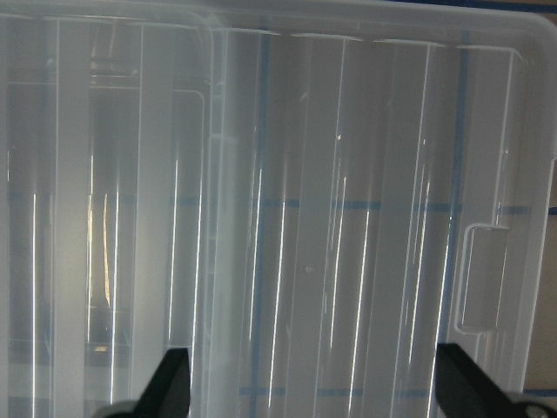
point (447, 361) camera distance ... 0.139 m
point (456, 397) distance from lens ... 0.131 m
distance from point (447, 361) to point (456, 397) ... 0.012 m
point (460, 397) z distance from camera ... 0.126 m
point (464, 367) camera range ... 0.132 m
